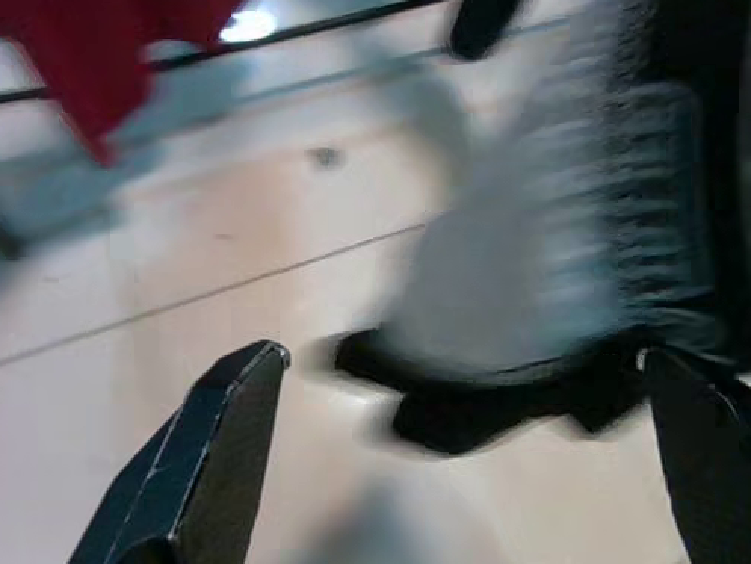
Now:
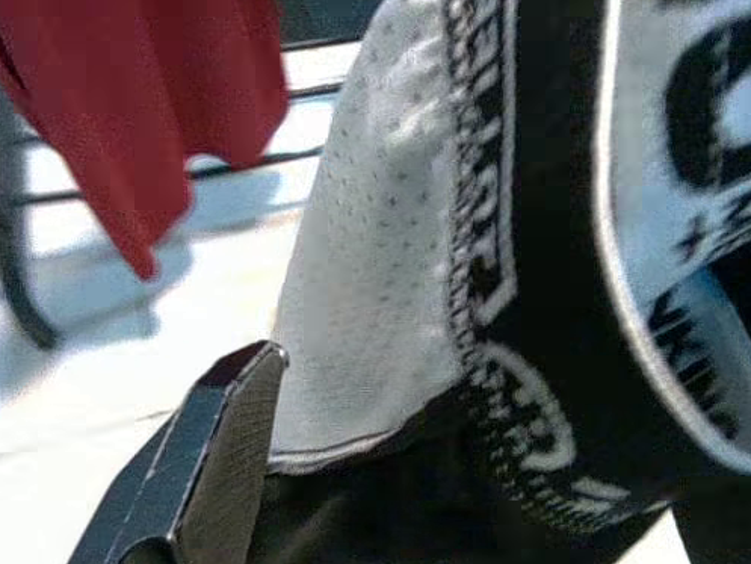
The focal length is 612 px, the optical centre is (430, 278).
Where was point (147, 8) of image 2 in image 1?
out of view
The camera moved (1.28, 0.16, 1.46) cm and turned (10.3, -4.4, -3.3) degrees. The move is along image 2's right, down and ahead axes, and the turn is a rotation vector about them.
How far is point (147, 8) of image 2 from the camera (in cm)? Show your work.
Match in image 1: out of view, so can't triangulate
Estimated depth ~ 54.5 cm
